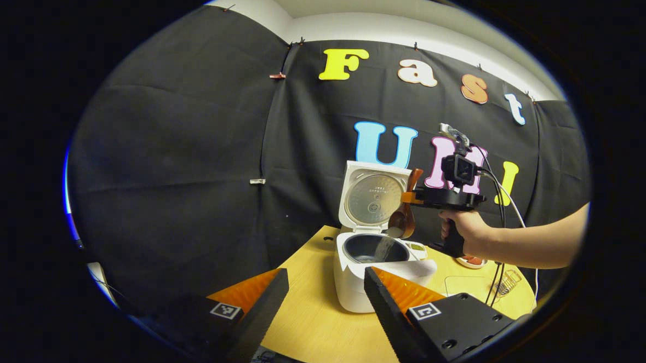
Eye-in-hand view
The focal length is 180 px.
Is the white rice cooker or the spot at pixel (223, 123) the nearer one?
the white rice cooker
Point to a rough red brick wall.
I can't tell, because I don't see any rough red brick wall.
